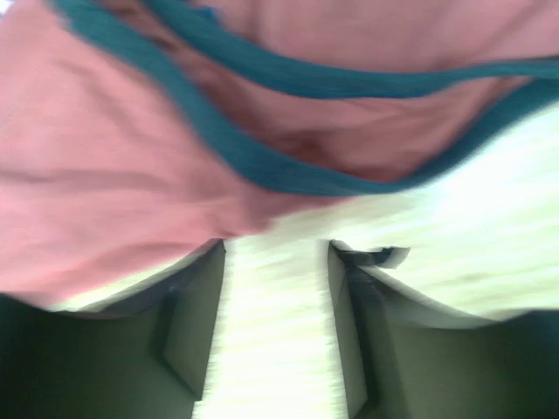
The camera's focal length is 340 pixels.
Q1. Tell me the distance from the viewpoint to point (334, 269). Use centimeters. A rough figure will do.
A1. 14 centimeters

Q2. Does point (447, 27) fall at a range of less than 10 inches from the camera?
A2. yes

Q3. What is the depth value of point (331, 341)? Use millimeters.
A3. 209 millimeters

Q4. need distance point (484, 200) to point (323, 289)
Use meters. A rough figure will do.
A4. 0.10 meters

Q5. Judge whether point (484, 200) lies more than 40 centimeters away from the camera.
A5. no

